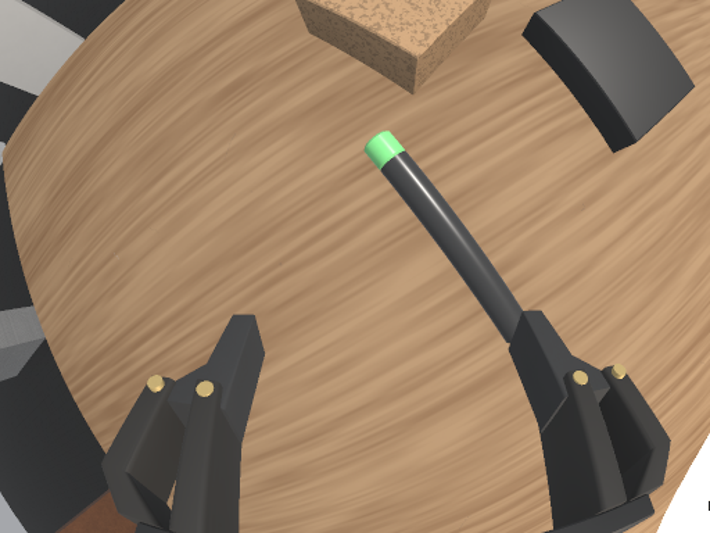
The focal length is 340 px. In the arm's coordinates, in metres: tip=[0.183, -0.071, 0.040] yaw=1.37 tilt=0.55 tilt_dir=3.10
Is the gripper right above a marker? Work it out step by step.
Marker: pixel (447, 231)
Going straight down, the gripper lands at: (392, 313)
Gap right in the image ≈ 0.021 m
Gap up in the image ≈ 0.035 m
Image right, in the arm's axes = (cos(yaw), sin(yaw)) = (cos(1.37), sin(1.37)) = (0.199, 0.980)
Image up, in the arm's axes = (-sin(yaw), cos(yaw)) = (-0.980, 0.199)
Move = gap right × image right + gap up × image up = 0.021 × (0.199, 0.980) + 0.035 × (-0.980, 0.199) = (-0.030, 0.028) m
New position = tip + move = (0.183, -0.071) + (-0.030, 0.028) = (0.153, -0.043) m
Length of the move = √((-0.030)² + 0.028²) = 0.041 m
Lined up (within 0.02 m)? 0.041 ≥ 0.02, so no
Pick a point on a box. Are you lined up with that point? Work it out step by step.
Box: pixel (610, 64)
Going straight down, the gripper lands at: (392, 313)
Gap right in the image ≈ 0.109 m
Gap up in the image ≈ 0.116 m
Image right, in the arm's axes = (cos(yaw), sin(yaw)) = (cos(1.37), sin(1.37)) = (0.199, 0.980)
Image up, in the arm's axes = (-sin(yaw), cos(yaw)) = (-0.980, 0.199)
Move = gap right × image right + gap up × image up = 0.109 × (0.199, 0.980) + 0.116 × (-0.980, 0.199) = (-0.092, 0.130) m
New position = tip + move = (0.183, -0.071) + (-0.092, 0.130) = (0.091, 0.059) m
Length of the move = √((-0.092)² + 0.130²) = 0.159 m
Lined up (within 0.02 m)? 0.159 ≥ 0.02, so no
